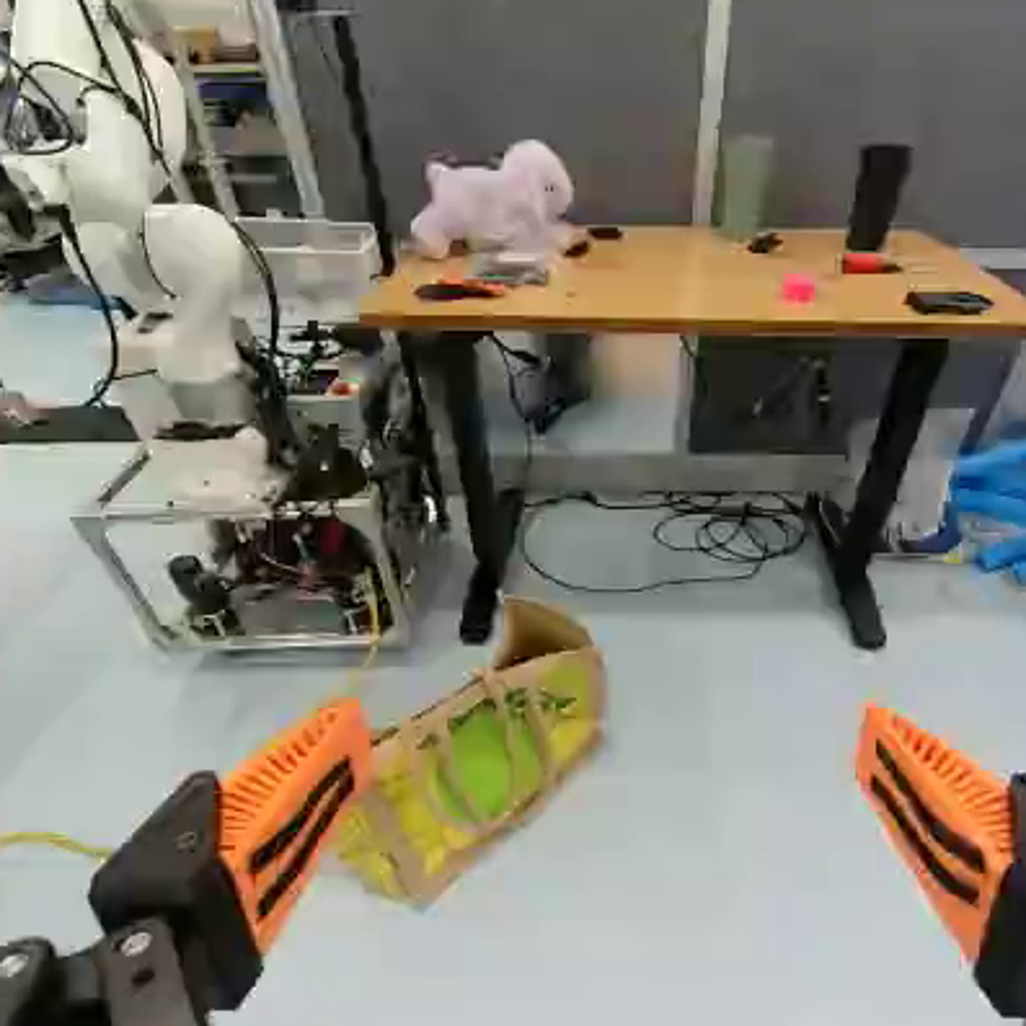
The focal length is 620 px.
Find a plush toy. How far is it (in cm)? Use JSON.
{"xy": [502, 208], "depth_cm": 108.6}
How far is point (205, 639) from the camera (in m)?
1.260
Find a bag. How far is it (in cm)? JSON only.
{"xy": [469, 768], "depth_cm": 95.6}
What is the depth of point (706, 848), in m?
1.028
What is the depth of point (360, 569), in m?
1.222
